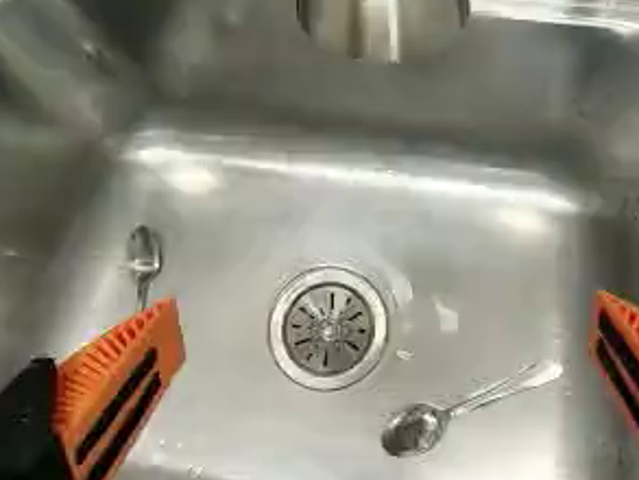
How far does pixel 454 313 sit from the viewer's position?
19.44 inches

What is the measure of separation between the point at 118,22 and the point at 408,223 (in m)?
0.311

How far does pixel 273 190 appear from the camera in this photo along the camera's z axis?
539 mm

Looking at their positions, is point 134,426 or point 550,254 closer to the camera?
point 134,426

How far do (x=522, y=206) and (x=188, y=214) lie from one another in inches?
13.15

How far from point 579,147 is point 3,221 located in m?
0.492

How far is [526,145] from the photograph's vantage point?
46.6 cm

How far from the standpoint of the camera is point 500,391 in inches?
18.36

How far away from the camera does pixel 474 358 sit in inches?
18.89

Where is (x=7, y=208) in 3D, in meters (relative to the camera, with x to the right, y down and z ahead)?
(-0.252, -0.028, 0.457)

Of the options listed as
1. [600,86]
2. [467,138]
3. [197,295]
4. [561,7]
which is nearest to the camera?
[561,7]

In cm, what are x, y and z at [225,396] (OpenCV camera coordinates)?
(-8.2, 13.9, 50.0)

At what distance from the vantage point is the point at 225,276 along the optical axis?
20.90 inches

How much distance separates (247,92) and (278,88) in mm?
31

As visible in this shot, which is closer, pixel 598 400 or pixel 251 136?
pixel 598 400

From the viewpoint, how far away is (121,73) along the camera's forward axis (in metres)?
0.488

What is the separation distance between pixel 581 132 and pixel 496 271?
0.153 m

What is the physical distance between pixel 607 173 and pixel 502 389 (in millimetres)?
216

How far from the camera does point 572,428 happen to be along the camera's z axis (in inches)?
17.41

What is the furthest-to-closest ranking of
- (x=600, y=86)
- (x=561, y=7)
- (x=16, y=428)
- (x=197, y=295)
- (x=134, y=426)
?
(x=197, y=295), (x=600, y=86), (x=561, y=7), (x=134, y=426), (x=16, y=428)

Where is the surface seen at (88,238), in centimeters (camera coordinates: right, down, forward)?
(-21.6, -0.3, 52.5)

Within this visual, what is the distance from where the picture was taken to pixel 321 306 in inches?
20.34

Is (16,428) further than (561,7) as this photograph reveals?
No
